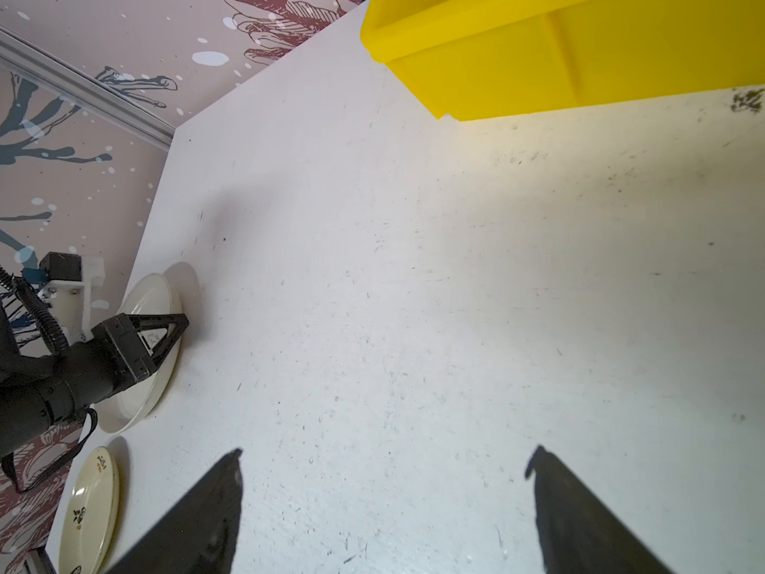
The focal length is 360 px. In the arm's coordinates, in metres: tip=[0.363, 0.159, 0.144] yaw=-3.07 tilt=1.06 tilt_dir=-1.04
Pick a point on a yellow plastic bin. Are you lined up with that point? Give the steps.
Yellow plastic bin: at (605, 26)
Where the gripper would land if it went straight down: (537, 454)
Offset right in the picture ≈ 0.080 m
Offset up in the picture ≈ 0.164 m
Picture right, in the arm's axes = (cos(yaw), sin(yaw)) = (cos(-3.07), sin(-3.07)) = (-0.997, -0.072)
Picture up, in the arm's axes = (-sin(yaw), cos(yaw)) = (0.072, -0.997)
Move = offset right × picture right + offset up × picture up = 0.080 × (-0.997, -0.072) + 0.164 × (0.072, -0.997) = (-0.068, -0.169) m
New position = tip + move = (0.363, 0.159) + (-0.068, -0.169) = (0.295, -0.010) m
Distance to move = √((-0.068)² + (-0.169)²) = 0.182 m
Lined up (within 0.02 m)? 0.182 ≥ 0.02, so no
